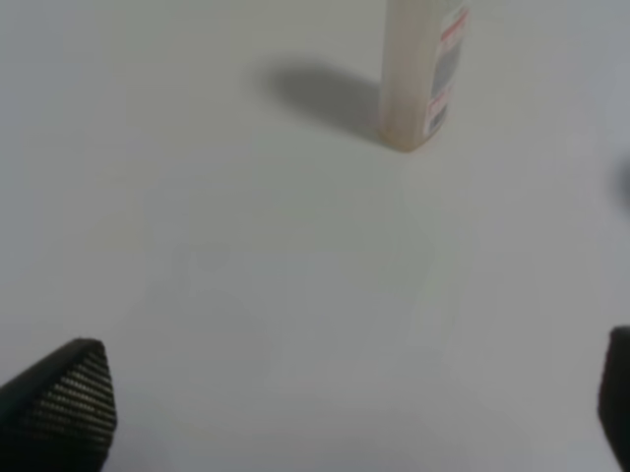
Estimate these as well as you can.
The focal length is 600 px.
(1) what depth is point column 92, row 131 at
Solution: 0.456 m
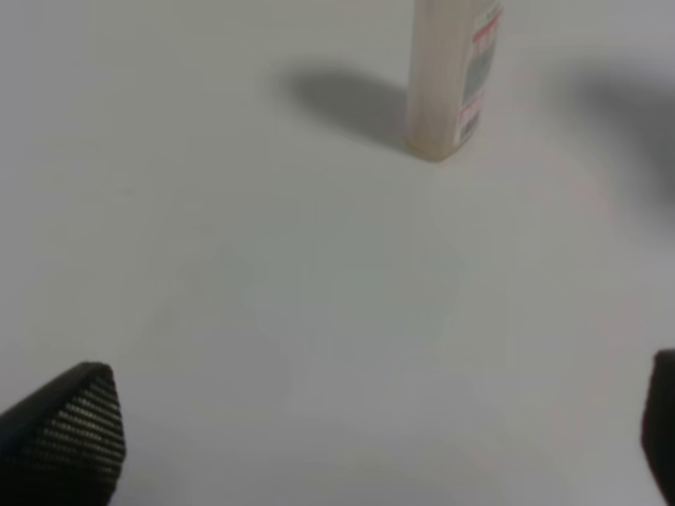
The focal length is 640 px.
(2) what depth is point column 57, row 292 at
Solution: 0.371 m
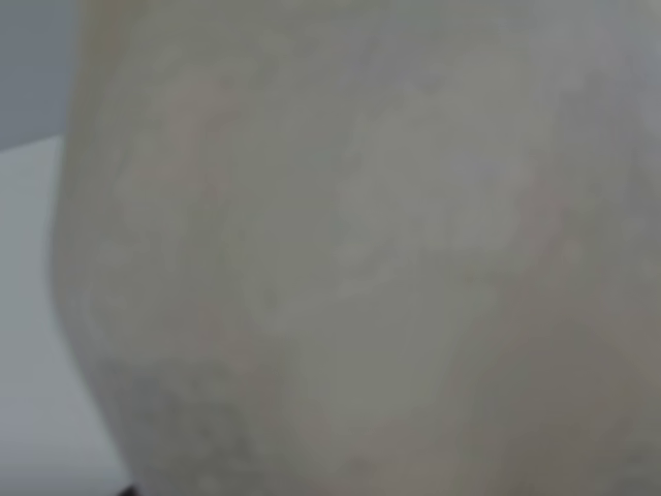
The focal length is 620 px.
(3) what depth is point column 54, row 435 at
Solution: 0.124 m
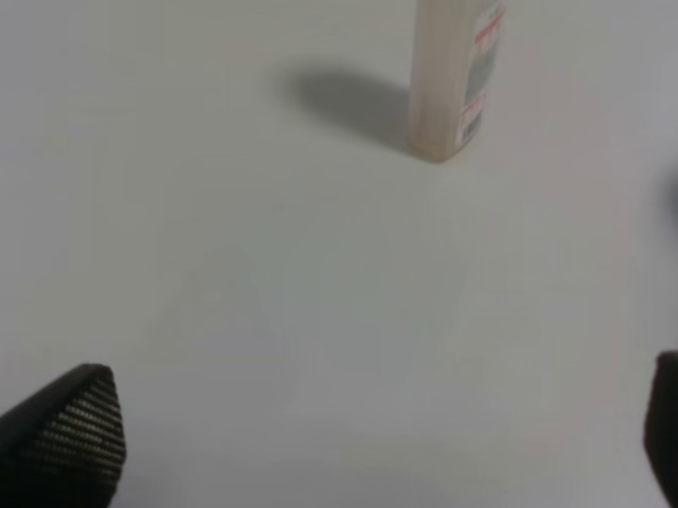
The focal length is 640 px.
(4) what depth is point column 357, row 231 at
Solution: 0.408 m
